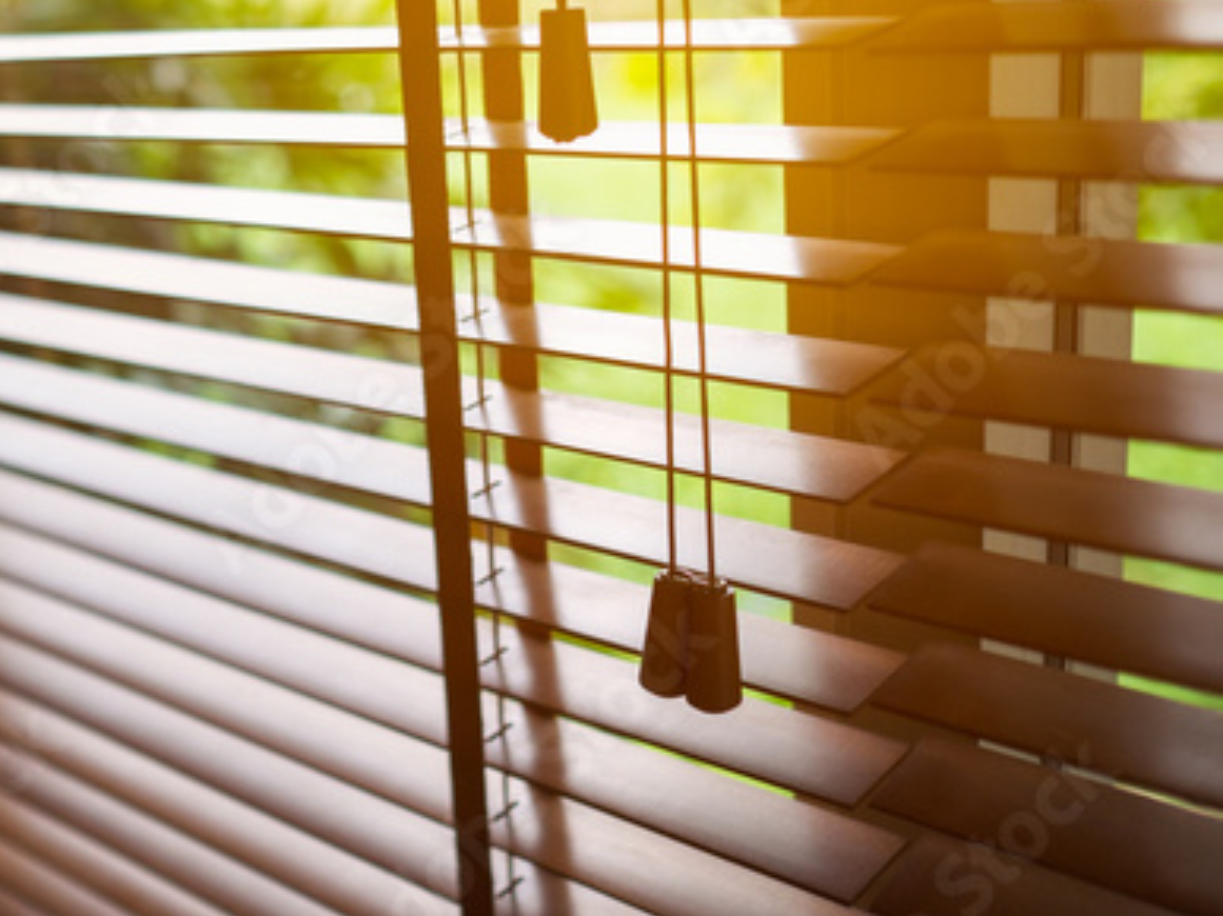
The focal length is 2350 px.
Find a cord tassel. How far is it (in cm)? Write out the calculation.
Location: (712, 645)
Edges: (712, 579), (712, 712)
Span in pixels = 712 - 579 = 133 px
Physical span: about 4.8 cm
Distance = focal length * physical span / span in pixels = 2350 * 4.8 / 133 = 84.8 cm
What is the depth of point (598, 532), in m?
0.986
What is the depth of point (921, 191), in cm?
96.0
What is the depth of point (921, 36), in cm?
85.0
